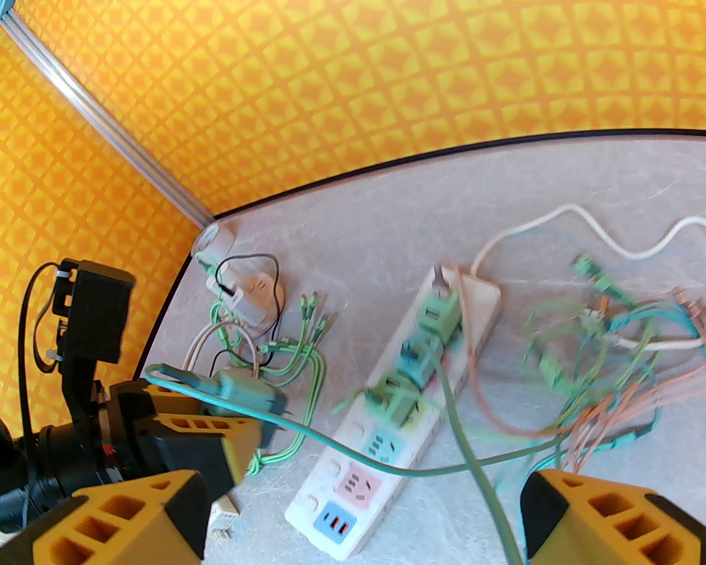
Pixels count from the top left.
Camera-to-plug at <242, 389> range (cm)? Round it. The distance from the camera to the plug at <242, 389> is 21 centimetres.
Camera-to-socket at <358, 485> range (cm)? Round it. The distance from the camera to the socket at <358, 485> is 31 centimetres.
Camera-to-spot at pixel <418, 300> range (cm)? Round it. The distance from the camera to the spot at pixel <418, 300> is 40 centimetres.
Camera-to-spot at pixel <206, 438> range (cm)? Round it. The distance from the camera to the spot at pixel <206, 438> is 17 centimetres.
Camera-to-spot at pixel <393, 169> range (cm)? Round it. The distance from the camera to the spot at pixel <393, 169> is 59 centimetres.
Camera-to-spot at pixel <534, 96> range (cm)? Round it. The distance from the camera to the spot at pixel <534, 96> is 41 centimetres.
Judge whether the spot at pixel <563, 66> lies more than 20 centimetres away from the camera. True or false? True
